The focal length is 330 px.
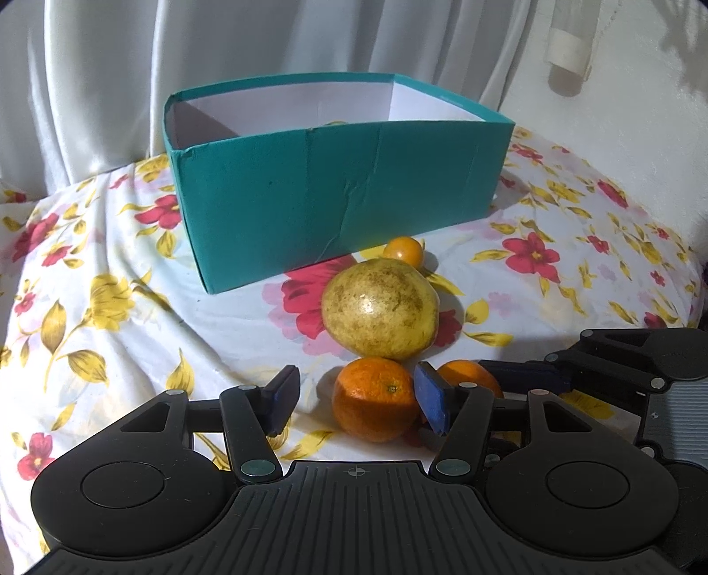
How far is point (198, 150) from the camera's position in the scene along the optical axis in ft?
0.48

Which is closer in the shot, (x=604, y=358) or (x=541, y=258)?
(x=604, y=358)

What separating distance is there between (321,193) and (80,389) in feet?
0.67

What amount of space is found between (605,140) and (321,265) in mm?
636

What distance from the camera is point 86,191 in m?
0.31

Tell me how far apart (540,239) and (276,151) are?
27.9cm

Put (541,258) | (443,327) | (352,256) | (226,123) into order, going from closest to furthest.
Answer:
(443,327)
(352,256)
(541,258)
(226,123)

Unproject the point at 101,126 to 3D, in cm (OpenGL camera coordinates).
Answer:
(-33.2, 21.6, -29.7)

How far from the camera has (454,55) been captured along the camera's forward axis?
492 millimetres

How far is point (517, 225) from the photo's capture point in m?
0.32

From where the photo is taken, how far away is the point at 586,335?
0.14m

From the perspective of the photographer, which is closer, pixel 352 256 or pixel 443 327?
pixel 443 327

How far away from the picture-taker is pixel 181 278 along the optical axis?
0.23 metres

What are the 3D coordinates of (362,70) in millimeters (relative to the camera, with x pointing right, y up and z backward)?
(11, 365, -460)

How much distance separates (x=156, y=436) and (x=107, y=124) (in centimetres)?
44.5

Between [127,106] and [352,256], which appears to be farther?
[127,106]

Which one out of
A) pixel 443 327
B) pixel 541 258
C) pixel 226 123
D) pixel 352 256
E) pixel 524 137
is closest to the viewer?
pixel 443 327

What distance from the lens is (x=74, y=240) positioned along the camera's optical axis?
9.67 inches

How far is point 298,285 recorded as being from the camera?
0.23 meters

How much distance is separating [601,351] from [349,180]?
0.596 ft

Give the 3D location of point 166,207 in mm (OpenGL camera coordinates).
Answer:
(-191, 86, -289)

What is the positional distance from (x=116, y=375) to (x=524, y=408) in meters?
0.21

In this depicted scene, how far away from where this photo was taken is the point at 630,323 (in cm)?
23.8
